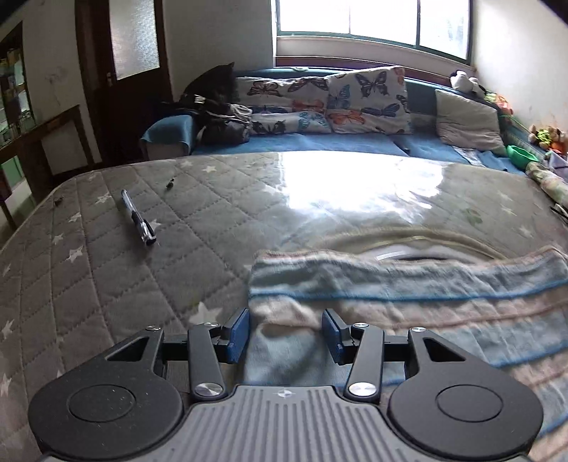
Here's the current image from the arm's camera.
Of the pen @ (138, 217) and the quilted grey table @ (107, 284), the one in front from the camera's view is the quilted grey table.
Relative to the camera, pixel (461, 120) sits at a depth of 144.2 centimetres.
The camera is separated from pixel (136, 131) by 190.8 centimetres.
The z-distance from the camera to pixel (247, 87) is 144.9 centimetres.
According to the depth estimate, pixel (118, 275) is 20.7 centimetres from the camera.
